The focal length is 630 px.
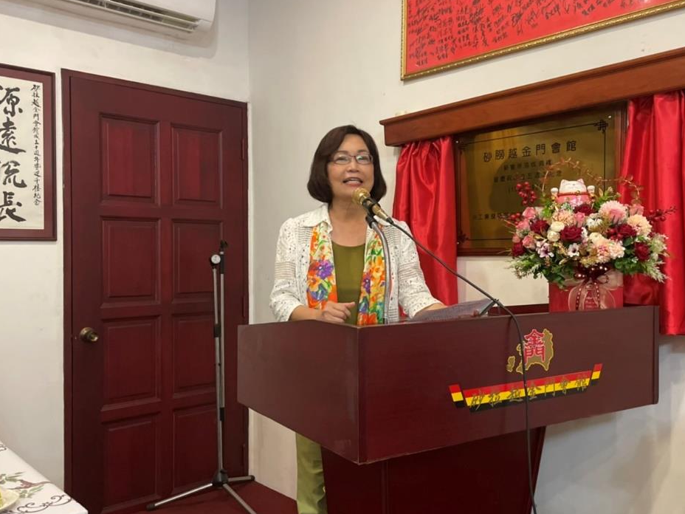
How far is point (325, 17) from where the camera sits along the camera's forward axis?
311 centimetres

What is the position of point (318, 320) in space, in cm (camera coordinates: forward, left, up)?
(121, 5, -12)

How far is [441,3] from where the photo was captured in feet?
8.22

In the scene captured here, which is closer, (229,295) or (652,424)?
(652,424)

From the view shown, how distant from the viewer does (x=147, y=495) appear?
3.21 meters

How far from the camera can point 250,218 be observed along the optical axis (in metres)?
3.60

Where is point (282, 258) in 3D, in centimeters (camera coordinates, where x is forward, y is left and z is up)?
(206, 20, -1)

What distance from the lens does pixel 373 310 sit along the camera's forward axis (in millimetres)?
1977

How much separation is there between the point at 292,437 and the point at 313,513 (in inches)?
48.8

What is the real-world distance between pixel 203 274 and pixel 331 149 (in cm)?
158

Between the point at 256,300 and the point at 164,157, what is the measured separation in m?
0.93

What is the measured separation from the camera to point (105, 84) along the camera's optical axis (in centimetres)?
310

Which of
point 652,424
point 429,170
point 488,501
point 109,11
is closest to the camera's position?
point 488,501

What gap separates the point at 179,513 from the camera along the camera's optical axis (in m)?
3.11

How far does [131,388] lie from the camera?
10.4 ft

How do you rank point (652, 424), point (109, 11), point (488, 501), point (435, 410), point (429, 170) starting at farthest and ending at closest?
point (109, 11) > point (429, 170) > point (652, 424) > point (488, 501) > point (435, 410)

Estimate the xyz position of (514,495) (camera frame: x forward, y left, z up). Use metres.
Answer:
(1.64, -0.46, -0.64)

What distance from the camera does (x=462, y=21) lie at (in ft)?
7.99

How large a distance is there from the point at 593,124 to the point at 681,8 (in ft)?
1.32

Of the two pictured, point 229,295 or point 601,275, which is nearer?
point 601,275

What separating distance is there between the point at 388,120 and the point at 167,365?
1.71m

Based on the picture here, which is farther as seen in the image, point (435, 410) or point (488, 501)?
point (488, 501)

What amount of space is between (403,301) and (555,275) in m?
0.55
